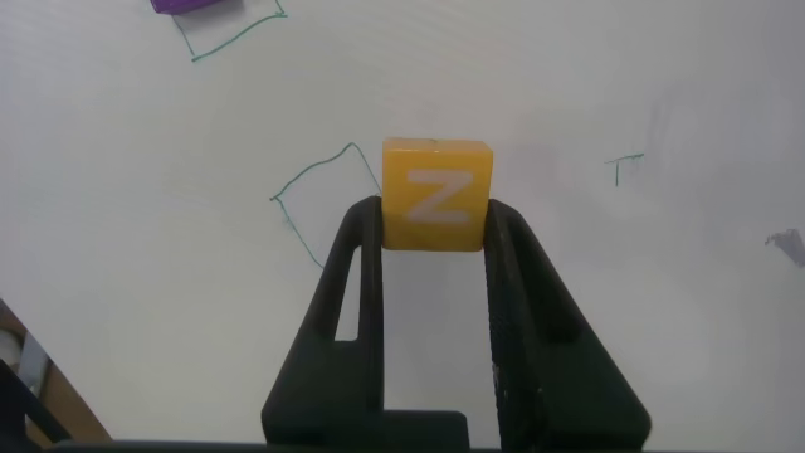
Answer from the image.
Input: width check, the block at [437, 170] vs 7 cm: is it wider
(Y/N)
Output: N
